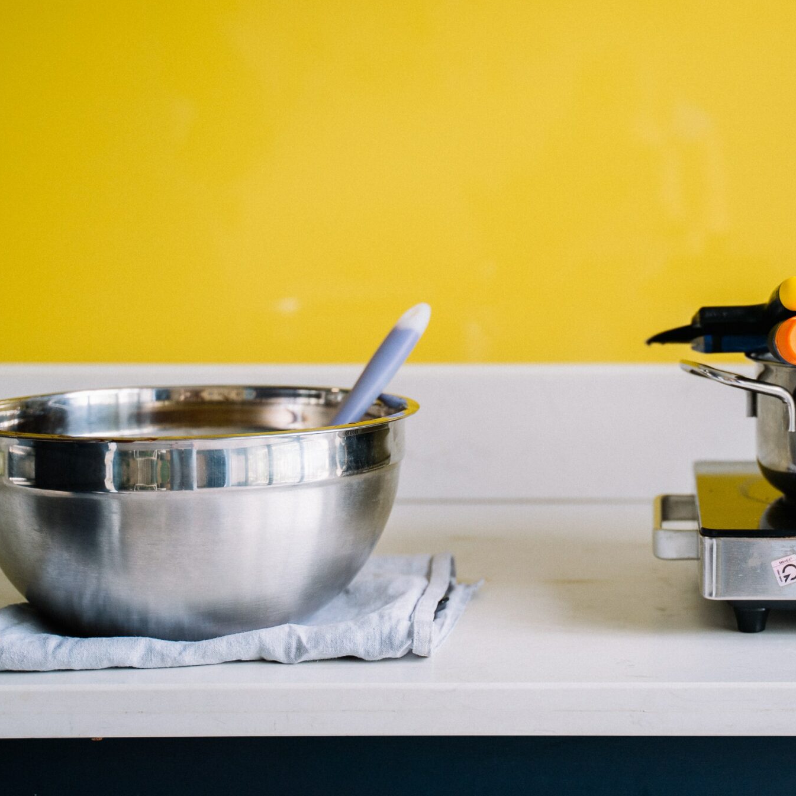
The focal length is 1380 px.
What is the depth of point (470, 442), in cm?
118.3
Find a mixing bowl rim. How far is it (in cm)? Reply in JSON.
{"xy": [273, 432], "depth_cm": 76.7}
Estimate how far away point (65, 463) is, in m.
0.761
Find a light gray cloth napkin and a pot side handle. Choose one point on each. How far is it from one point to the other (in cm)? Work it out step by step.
Light gray cloth napkin: at (330, 631), depth ≈ 78.8 cm
Pot side handle: at (745, 384), depth ≈ 85.2 cm
Gap in the image plane ≈ 28.2 cm
Depth gap = 85.2 − 78.8 = 6.4 cm
Straight-line distance = √(gap in the image plane² + depth gap²) = √(28.2² + 6.4²) = 28.9 cm
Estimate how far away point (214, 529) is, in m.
0.767
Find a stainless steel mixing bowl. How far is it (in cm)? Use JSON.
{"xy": [179, 503], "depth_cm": 76.0}
